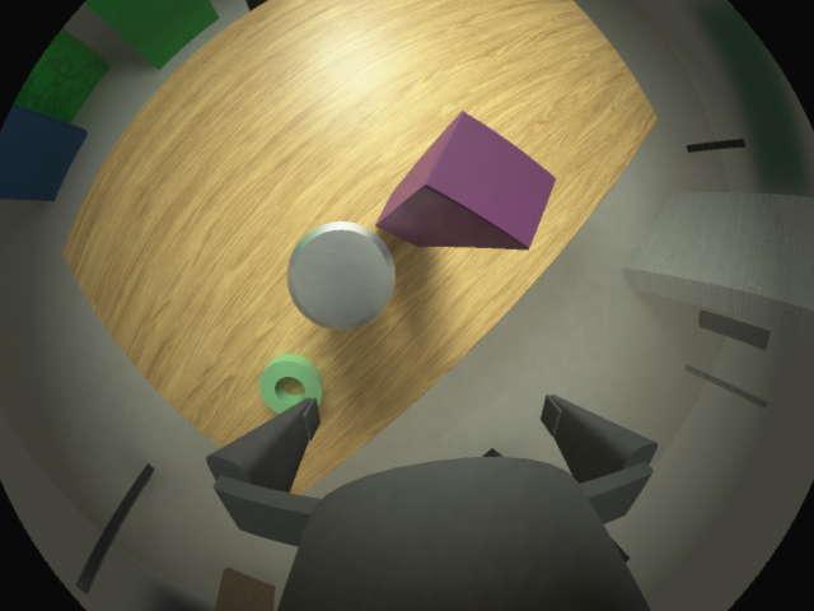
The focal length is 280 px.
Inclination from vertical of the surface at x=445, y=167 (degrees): 90°
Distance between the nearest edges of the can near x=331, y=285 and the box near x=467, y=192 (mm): 17 mm
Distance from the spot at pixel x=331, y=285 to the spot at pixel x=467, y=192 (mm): 74 mm
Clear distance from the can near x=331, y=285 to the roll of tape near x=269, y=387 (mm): 78 mm
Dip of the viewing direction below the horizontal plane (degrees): 73°
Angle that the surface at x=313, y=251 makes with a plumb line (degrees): 90°
